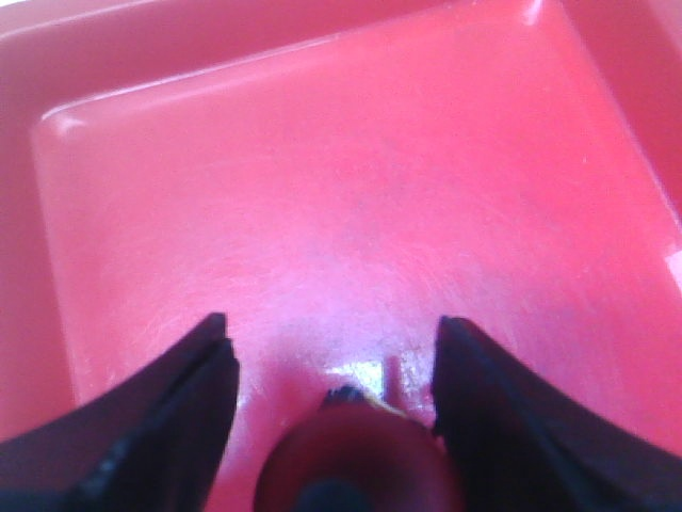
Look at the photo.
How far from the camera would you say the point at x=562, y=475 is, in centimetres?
Close to 6.9 cm.
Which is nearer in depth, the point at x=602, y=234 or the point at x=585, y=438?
I'd say the point at x=585, y=438.
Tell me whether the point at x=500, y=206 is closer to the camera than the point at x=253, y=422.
No
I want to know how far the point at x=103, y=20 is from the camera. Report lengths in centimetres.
It's roughly 18.1 cm from the lens.
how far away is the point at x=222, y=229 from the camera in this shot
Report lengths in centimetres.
Somewhere near 18.6 cm.
